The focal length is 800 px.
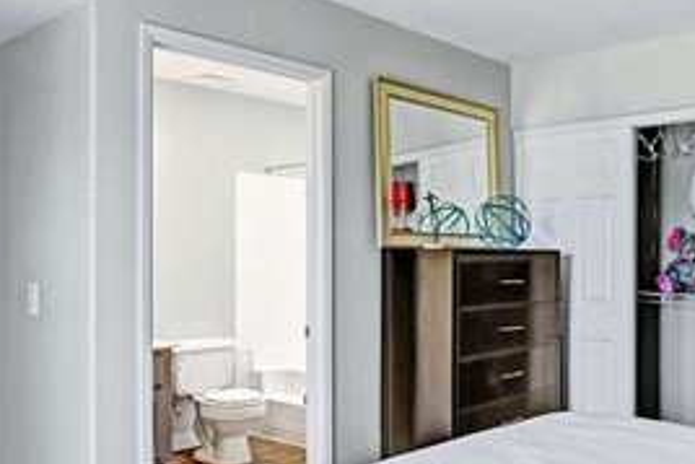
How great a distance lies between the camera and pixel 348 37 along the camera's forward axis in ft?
12.7

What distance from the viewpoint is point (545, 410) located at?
4.19 metres

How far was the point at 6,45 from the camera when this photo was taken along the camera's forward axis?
3.56 m

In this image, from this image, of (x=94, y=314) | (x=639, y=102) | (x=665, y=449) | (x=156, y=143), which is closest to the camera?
(x=665, y=449)

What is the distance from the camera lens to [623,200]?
4.26 metres

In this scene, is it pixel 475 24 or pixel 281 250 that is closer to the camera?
pixel 475 24

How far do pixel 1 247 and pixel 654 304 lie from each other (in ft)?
11.1

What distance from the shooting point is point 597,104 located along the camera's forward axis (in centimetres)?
441

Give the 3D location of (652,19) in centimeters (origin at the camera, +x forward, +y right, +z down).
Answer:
(381, 153, -107)

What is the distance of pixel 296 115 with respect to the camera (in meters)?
6.11

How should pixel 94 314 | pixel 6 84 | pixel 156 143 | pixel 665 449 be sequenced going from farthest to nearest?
pixel 156 143
pixel 6 84
pixel 94 314
pixel 665 449

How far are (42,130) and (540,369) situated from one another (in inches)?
103

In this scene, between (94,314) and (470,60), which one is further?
(470,60)

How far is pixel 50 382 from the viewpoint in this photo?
10.6 ft

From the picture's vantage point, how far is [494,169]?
4.67 metres

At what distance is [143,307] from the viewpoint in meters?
3.07

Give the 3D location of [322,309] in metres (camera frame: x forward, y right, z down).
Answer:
(3.67, -0.09, 0.35)

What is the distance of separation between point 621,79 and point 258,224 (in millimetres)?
2755

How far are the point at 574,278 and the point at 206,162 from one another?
2640 millimetres

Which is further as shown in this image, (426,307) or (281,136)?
(281,136)

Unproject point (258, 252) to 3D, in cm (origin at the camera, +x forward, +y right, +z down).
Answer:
(578, -59, 15)

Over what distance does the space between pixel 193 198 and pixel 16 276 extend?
217 cm

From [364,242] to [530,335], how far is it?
104cm
